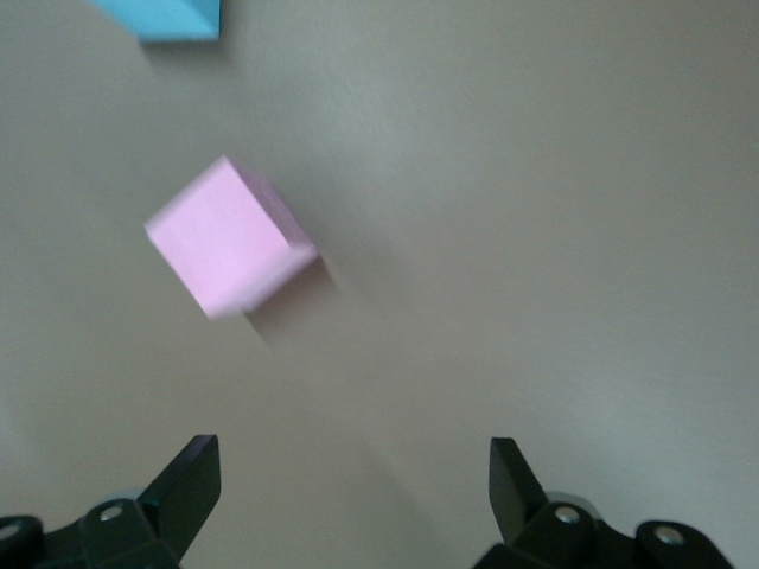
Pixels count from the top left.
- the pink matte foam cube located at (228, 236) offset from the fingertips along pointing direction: 0.09 meters
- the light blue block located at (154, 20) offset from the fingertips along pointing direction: 0.14 meters
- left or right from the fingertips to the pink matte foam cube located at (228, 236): left
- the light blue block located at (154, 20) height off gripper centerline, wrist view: up: 0.22 meters
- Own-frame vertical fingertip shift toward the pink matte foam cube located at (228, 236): up
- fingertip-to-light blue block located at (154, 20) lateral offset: left: 0.13 meters
